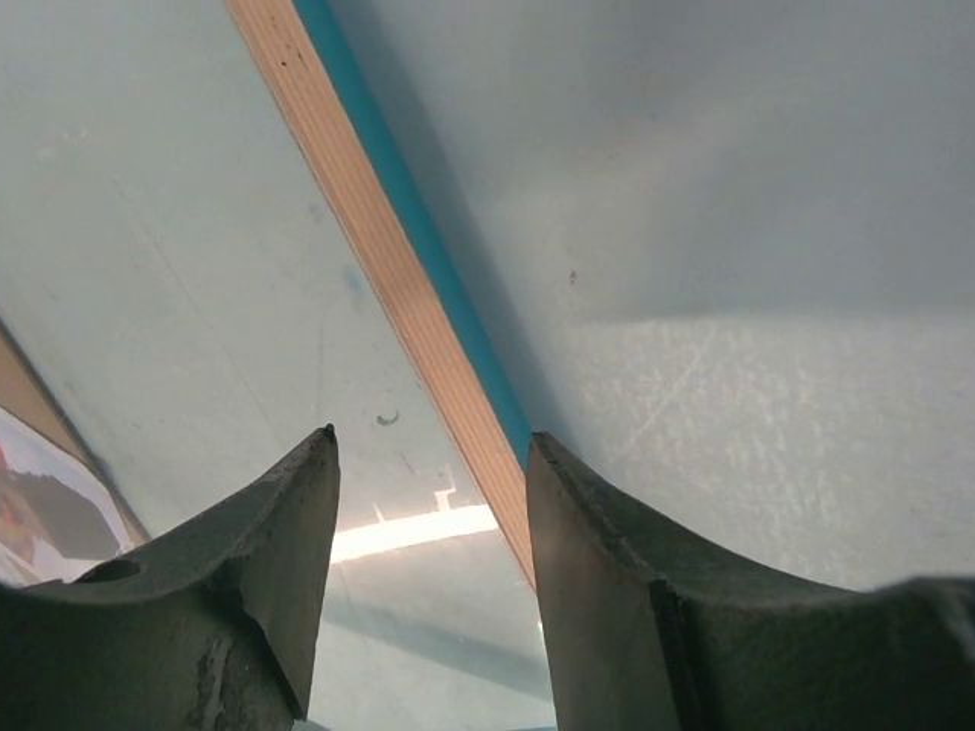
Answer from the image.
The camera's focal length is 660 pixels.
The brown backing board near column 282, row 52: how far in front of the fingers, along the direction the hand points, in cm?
8.1 cm
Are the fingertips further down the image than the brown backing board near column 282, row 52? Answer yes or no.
yes
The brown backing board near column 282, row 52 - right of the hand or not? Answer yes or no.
no
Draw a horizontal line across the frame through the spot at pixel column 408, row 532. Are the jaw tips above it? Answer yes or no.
yes
